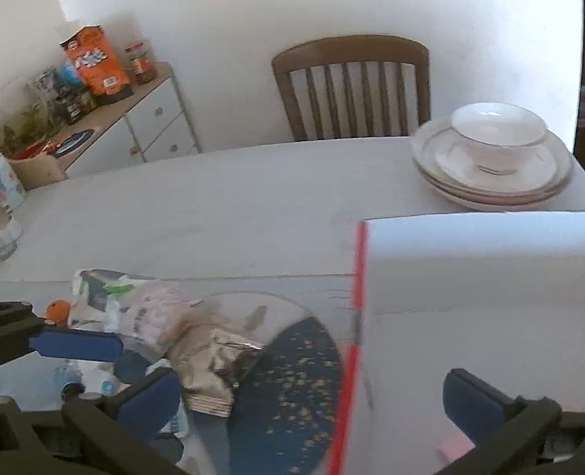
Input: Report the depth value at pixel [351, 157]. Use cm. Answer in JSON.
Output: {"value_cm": 59.5}
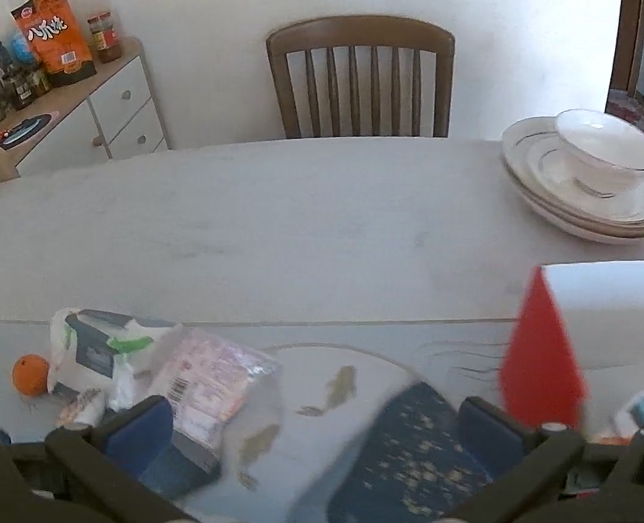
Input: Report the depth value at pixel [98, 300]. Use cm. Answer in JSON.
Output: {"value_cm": 39.9}
